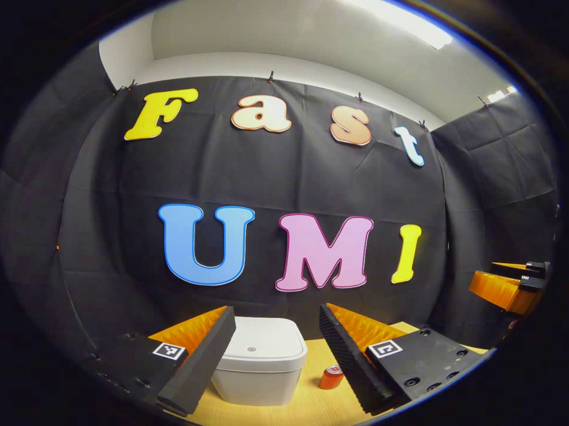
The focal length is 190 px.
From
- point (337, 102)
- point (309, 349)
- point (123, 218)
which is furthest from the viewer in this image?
point (337, 102)

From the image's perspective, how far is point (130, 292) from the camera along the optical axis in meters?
0.519

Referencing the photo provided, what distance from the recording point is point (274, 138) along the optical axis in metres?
0.645

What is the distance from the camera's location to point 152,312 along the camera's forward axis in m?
0.543

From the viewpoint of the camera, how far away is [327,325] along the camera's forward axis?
11.6 centimetres

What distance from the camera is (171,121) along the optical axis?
578mm

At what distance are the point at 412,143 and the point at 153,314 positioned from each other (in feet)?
4.956

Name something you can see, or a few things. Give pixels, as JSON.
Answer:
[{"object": "white bin", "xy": [261, 367]}, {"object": "red pop can", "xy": [332, 376]}]

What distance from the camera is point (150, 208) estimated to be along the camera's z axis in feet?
1.793

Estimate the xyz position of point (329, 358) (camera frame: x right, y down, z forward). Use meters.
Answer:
(0.181, 0.626, 0.498)

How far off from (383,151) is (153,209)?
95.2cm

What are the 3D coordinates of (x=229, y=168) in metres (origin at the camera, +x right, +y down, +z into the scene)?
(-0.189, -0.173, 0.614)

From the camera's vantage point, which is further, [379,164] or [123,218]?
[379,164]

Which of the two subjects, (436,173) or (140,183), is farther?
(436,173)

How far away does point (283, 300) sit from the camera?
620 mm

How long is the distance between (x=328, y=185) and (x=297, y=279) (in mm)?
394

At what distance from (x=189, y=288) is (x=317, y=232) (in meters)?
0.510

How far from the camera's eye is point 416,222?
0.708m
